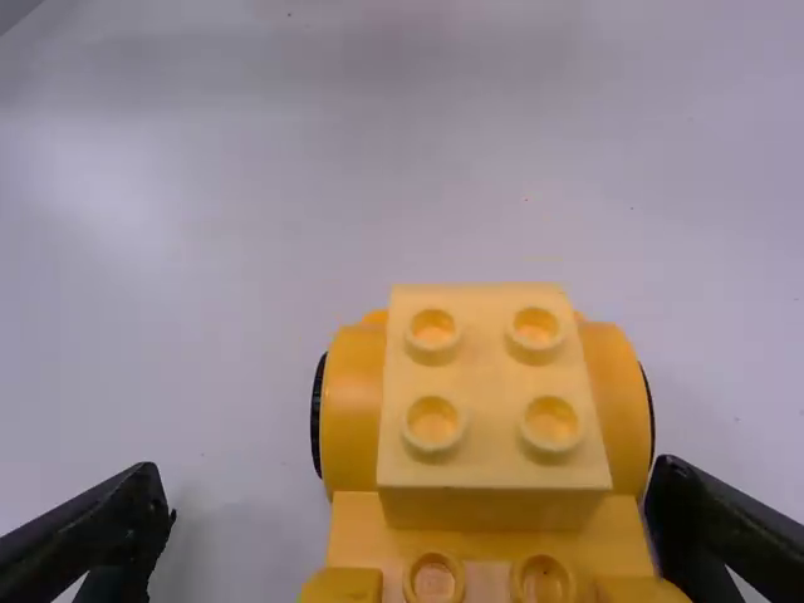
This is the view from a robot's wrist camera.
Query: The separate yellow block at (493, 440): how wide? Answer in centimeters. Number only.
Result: 3.1
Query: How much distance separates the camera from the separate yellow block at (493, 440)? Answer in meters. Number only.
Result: 0.070
